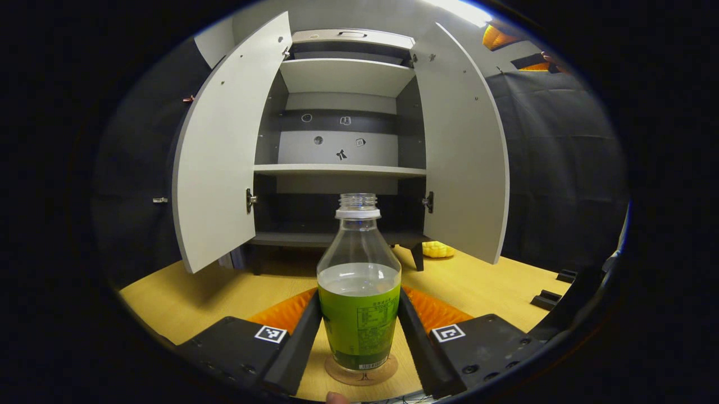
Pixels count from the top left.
camera depth of the cabinet @ x=342, y=101:
673 mm
est. distance the bottle @ x=359, y=292 to the shelf @ x=340, y=169:
364 mm
estimated depth of the point at x=401, y=133:
663 mm
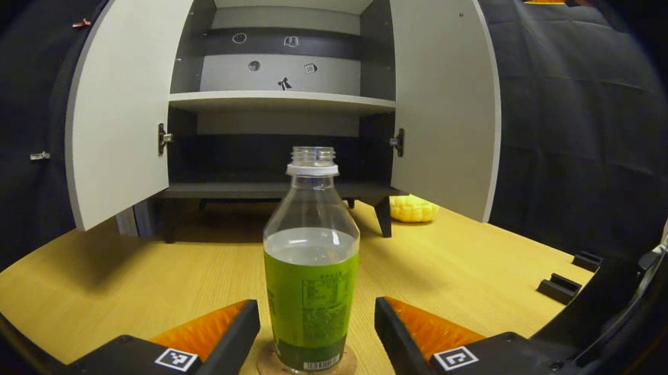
camera depth of the round cork coaster @ x=306, y=373:
157 mm
est. distance the round cork coaster @ x=306, y=373 to the wooden table @ x=133, y=276:
328 mm
estimated depth of the point at x=469, y=295:
311 mm
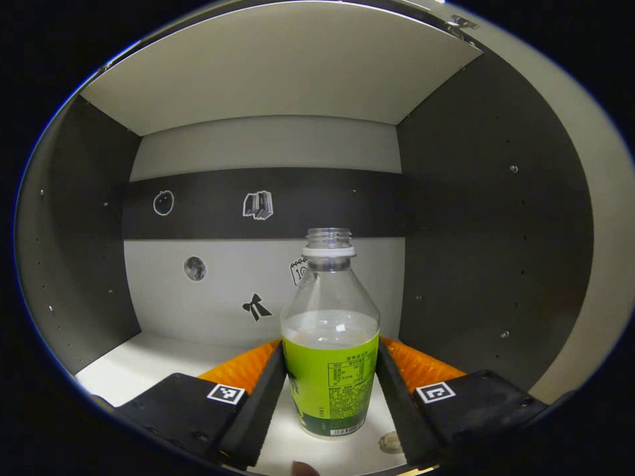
camera depth of the bottle @ x=331, y=344:
98 mm
est. distance the bottle @ x=331, y=344 to the point at x=507, y=190:
184 mm
estimated depth of the point at x=418, y=116:
242 mm
